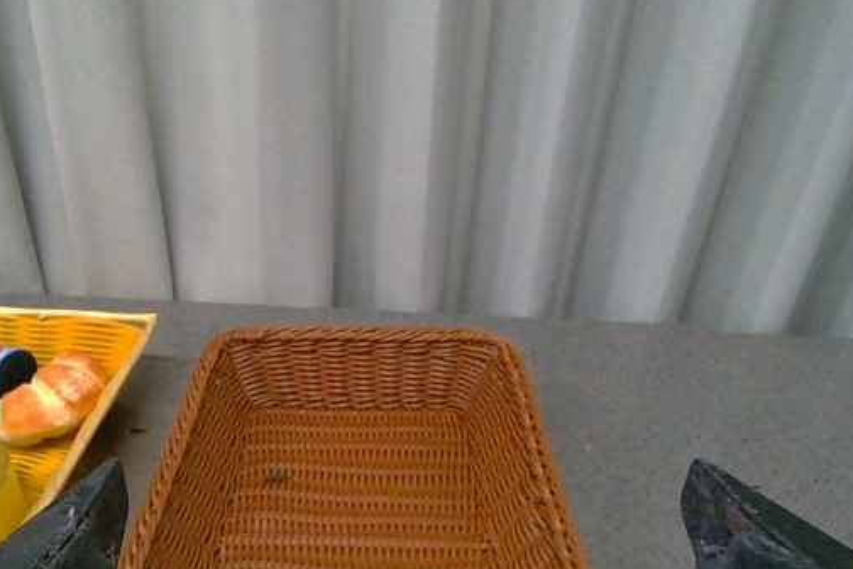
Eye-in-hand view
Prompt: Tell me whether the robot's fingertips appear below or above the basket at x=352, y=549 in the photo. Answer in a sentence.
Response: The robot's fingertips appear above the basket at x=352, y=549 in the photo.

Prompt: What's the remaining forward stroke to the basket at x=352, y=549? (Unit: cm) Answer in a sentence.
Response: Only counting the approach direction, the basket at x=352, y=549 is forward of the fingertip plane by 22.2 cm.

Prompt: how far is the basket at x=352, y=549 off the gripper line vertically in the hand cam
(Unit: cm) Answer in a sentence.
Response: The tool-frame vertical offset from the gripper line to the basket at x=352, y=549 comes out to 26.6 cm down.

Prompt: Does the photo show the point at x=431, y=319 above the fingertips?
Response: Yes.

